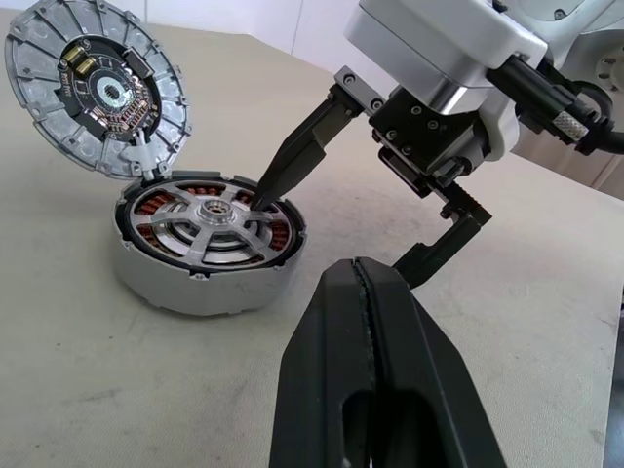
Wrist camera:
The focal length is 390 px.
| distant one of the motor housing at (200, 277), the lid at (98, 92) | lid |
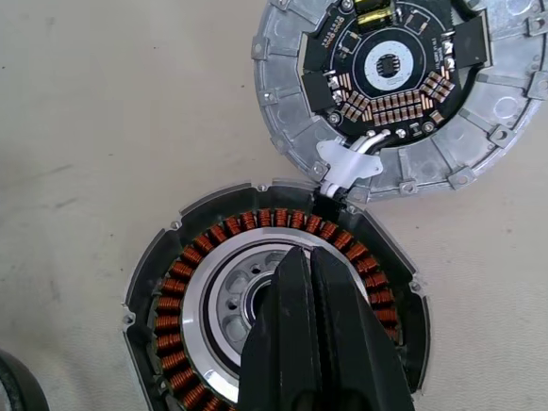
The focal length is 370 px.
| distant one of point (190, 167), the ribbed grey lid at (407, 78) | point (190, 167) |
